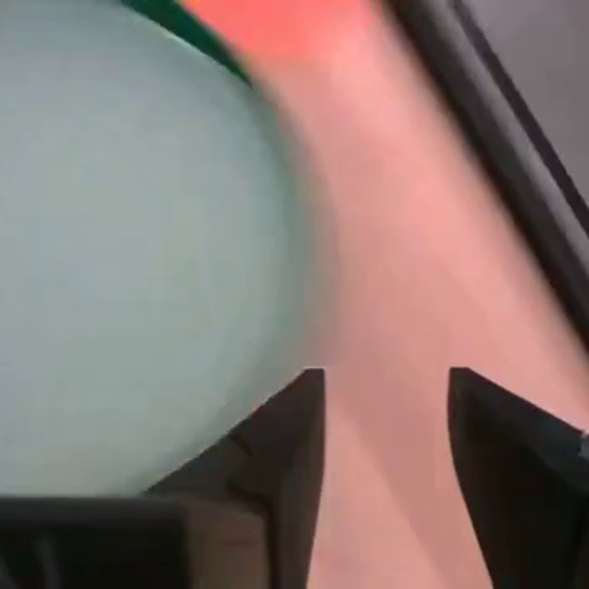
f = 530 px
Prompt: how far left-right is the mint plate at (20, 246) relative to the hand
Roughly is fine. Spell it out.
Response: one hundred twenty-six millimetres to the left

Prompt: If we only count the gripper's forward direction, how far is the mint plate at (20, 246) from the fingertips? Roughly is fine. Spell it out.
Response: ninety-two millimetres

